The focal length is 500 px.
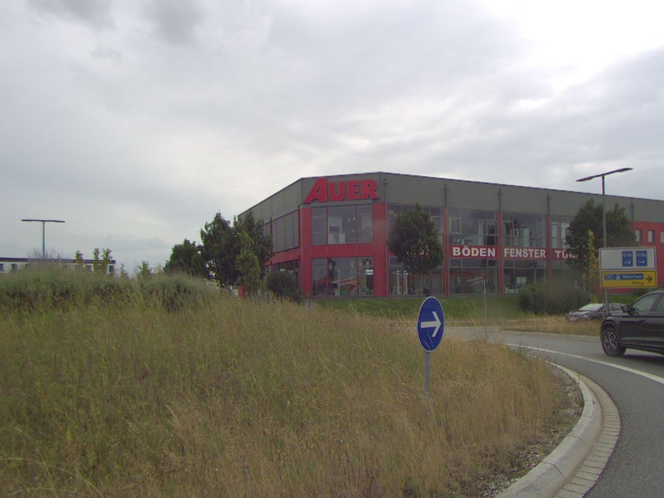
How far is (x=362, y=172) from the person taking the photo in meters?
45.4

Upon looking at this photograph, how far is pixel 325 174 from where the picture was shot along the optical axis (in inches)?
1818

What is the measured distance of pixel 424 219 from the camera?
38594mm

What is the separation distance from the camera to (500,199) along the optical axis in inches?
2012

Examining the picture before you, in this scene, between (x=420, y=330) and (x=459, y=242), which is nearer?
(x=420, y=330)

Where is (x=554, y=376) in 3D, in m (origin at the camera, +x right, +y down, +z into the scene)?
(3.59, 1.98, 8.10)

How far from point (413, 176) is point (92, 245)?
36.9 m

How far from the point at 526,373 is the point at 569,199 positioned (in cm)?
5344

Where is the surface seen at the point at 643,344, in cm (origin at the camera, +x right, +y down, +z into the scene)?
(717, 213, 1159)

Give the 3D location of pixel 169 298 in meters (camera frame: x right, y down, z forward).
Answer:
(-3.49, 1.03, 10.69)

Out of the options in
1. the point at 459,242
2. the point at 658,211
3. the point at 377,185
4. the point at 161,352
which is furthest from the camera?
the point at 658,211

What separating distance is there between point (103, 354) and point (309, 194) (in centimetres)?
4130

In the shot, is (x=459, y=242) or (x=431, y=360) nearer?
(x=431, y=360)

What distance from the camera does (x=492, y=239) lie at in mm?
50817

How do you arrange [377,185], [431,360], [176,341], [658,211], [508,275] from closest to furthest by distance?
[176,341]
[431,360]
[377,185]
[508,275]
[658,211]

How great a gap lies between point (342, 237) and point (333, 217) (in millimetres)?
2460

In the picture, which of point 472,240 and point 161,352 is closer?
point 161,352

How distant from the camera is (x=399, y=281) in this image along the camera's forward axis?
4529 cm

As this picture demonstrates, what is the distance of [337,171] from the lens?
46.0 meters

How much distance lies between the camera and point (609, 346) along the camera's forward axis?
12931 millimetres

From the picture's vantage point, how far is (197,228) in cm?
4742

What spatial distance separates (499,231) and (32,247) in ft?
150

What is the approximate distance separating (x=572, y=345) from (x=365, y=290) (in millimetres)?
30575
